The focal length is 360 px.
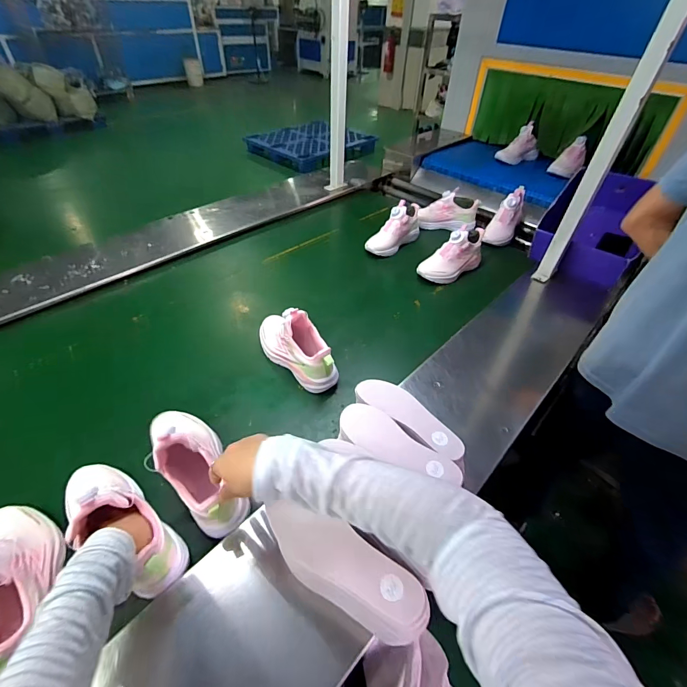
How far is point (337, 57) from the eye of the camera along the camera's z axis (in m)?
1.174

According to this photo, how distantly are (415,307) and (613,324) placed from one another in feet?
1.450

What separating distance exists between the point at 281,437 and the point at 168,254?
2.999 feet

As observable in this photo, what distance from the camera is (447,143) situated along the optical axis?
1.667 m

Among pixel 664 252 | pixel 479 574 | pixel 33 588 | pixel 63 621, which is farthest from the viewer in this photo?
pixel 664 252

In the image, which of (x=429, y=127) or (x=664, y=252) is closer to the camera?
(x=664, y=252)

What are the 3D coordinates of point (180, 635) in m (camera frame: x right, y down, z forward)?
(-0.208, 0.374, 0.465)

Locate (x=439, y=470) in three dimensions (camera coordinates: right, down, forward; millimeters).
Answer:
(143, 189, 541)

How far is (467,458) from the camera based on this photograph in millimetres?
666

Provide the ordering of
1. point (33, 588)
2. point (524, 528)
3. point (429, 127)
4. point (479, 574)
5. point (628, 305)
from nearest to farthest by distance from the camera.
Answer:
point (479, 574), point (33, 588), point (628, 305), point (524, 528), point (429, 127)

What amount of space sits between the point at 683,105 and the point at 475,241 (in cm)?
88.7

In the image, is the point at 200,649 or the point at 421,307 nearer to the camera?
the point at 200,649

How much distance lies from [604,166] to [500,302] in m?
0.375

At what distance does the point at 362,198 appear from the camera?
158.3cm

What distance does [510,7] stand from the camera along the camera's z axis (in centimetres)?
137.8

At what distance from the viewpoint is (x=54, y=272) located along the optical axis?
1.000m

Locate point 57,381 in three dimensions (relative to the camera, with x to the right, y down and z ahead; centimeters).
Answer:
(-62.9, 8.4, 80.2)

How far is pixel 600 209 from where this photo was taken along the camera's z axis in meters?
1.117

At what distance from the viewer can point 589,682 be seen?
214 millimetres

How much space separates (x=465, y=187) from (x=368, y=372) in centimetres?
104.8

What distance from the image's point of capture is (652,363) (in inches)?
24.23

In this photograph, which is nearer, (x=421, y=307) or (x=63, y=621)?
(x=63, y=621)

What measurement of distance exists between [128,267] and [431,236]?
972mm
